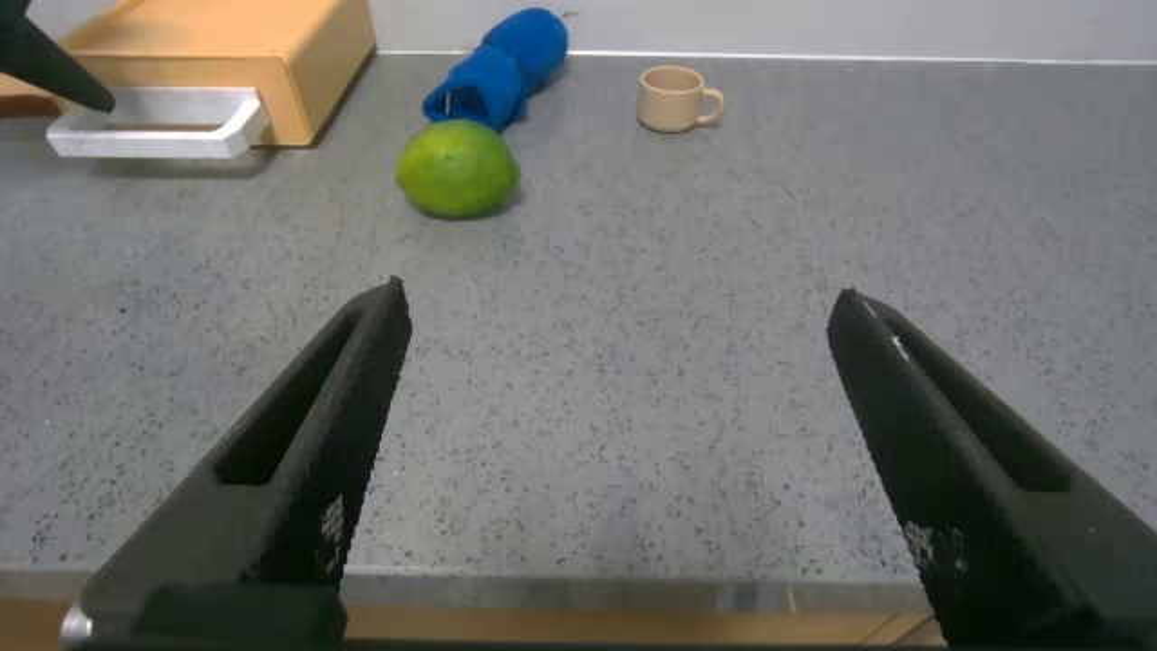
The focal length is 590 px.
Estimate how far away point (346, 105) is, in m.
0.550
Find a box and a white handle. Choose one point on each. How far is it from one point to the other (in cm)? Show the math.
Box: at (286, 47), depth ≈ 45.3 cm
White handle: at (194, 109), depth ≈ 45.7 cm
Difference across the image ≈ 8.8 cm
Depth difference = 45.7 − 45.3 = 0.4 cm
Total distance = √(difference across the image² + depth difference²) = √(8.8² + 0.4²) = 8.8 cm
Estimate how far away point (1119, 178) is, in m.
0.470
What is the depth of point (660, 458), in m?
0.290
